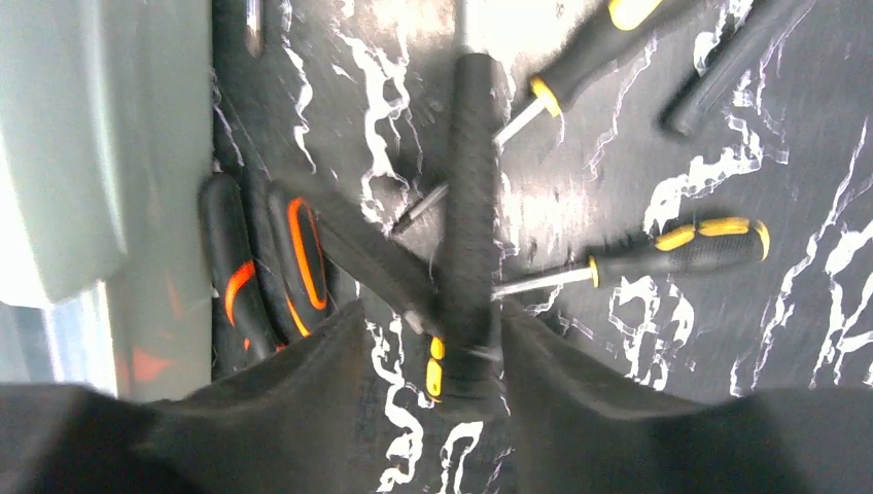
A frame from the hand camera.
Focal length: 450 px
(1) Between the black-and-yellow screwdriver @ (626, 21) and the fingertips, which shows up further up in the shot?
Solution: In the shot, the black-and-yellow screwdriver @ (626, 21) appears further up.
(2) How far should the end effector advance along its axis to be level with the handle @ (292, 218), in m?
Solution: Projected onto the approach axis, the distance from the fingertips to the handle @ (292, 218) comes to 0.075 metres.
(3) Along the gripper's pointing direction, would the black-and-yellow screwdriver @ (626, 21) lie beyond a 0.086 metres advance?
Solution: Yes.
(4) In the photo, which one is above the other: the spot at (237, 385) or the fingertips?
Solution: The fingertips appear above the spot at (237, 385) in the photo.
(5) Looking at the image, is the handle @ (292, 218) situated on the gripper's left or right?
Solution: To line up with the handle @ (292, 218), the gripper must shift left.
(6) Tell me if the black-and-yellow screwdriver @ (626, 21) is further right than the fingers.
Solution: Yes.
